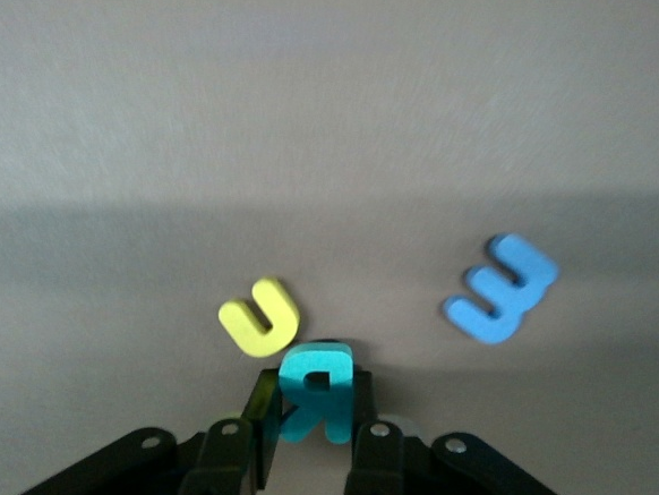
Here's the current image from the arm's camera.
> Please report the distance between the lens and pixel x=90, y=399. Report lengths in cm. Reply in plain English.
Roughly 16.9 cm from the viewpoint.
> how far away is pixel x=576, y=489 from the camera in this shot
Report lengths in cm. Reply in plain English.
It's roughly 16.9 cm from the lens.
> Using depth, how far is pixel x=171, y=295 from pixel x=532, y=381? Report lengths in cm. Reply in plain English.
The distance is about 13.9 cm.
